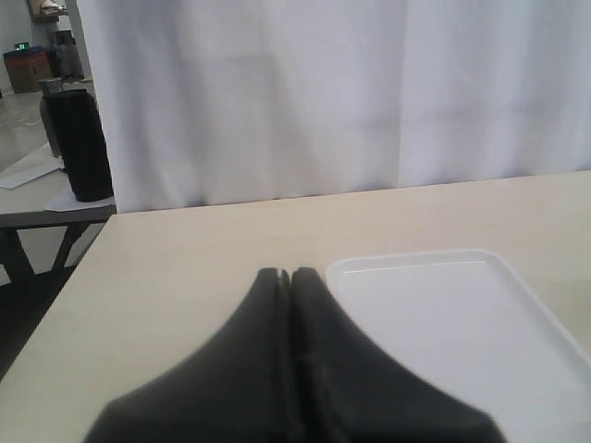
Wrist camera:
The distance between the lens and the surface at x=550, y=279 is 0.494 meters.
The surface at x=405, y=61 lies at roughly 0.637 meters from the camera.
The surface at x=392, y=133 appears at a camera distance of 0.697 meters.
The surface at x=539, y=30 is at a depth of 0.624 meters.
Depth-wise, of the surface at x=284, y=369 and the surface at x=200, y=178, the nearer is the surface at x=284, y=369.
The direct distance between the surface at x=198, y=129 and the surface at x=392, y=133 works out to 0.296 meters.
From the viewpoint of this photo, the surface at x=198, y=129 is 0.677 meters away.
